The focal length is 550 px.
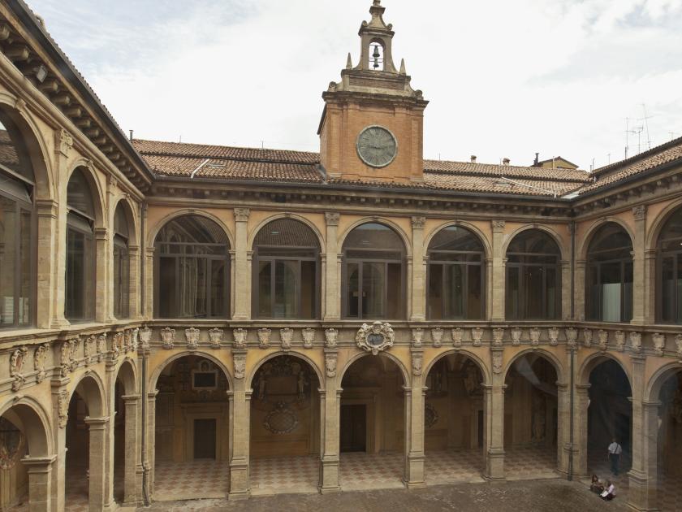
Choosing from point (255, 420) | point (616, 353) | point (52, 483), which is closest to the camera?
point (52, 483)

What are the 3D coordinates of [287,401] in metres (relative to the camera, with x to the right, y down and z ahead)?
(-2.36, 6.50, 24.49)

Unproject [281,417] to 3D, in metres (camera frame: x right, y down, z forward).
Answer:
(-2.64, 7.18, 24.45)

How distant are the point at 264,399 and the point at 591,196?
15920 millimetres

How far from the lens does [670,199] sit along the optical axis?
16926 millimetres

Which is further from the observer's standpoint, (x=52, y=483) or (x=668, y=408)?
(x=668, y=408)

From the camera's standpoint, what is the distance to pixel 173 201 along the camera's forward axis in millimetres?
19428

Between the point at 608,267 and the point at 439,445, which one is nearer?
the point at 608,267

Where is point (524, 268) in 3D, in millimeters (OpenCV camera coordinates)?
(7384, 501, 21718)

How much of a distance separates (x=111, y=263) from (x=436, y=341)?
38.4 feet

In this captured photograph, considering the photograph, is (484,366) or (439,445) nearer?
(484,366)

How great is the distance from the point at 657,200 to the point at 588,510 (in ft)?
34.3

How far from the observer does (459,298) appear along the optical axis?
21.5m

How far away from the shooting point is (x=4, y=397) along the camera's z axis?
31.4 ft

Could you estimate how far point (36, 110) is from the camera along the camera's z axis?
10593 mm

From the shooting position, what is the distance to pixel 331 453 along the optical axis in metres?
20.0

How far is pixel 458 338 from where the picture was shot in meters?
20.8

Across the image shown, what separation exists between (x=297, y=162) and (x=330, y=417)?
11257 millimetres

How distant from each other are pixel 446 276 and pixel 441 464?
8.23 meters

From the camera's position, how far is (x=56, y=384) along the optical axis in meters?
11.6

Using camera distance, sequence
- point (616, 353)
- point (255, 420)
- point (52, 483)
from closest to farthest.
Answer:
point (52, 483), point (616, 353), point (255, 420)

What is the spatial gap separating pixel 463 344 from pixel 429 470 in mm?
5576

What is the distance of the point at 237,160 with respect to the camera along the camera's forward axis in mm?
24077
